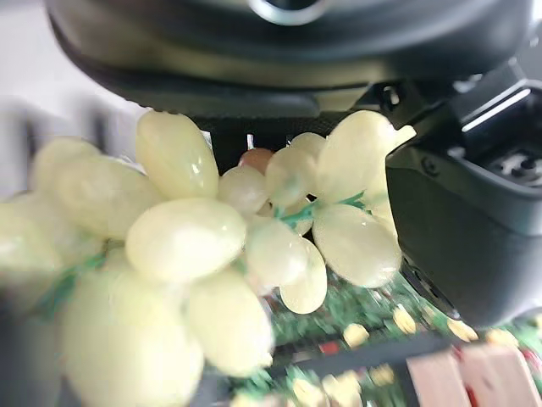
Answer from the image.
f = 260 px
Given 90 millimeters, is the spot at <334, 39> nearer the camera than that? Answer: Yes.
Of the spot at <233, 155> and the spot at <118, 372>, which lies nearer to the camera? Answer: spot at <118, 372>
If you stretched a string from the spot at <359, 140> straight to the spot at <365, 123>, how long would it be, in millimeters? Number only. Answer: 5
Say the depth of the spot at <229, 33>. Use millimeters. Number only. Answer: 41
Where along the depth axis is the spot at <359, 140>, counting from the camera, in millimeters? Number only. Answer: 77
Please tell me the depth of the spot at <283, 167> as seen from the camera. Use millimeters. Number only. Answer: 88
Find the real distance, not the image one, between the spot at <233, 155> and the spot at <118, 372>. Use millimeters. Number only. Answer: 87
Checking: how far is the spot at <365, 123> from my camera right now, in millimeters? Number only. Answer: 76
